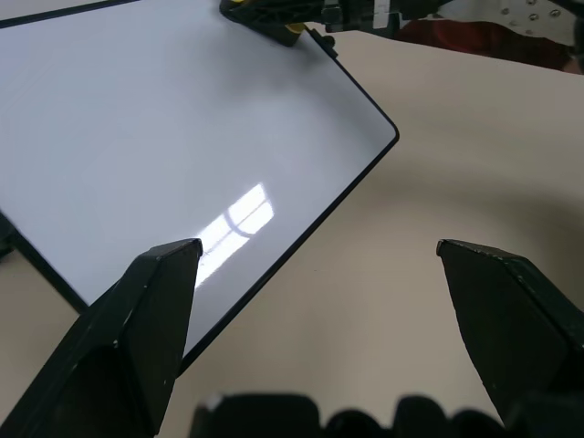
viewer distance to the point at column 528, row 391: 0.065 meters
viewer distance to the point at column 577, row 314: 0.063 meters
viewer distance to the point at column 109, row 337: 0.058 meters
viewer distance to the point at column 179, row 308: 0.084 meters
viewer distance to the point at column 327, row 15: 0.227 meters
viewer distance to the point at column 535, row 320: 0.065 meters
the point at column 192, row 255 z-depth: 0.098 meters
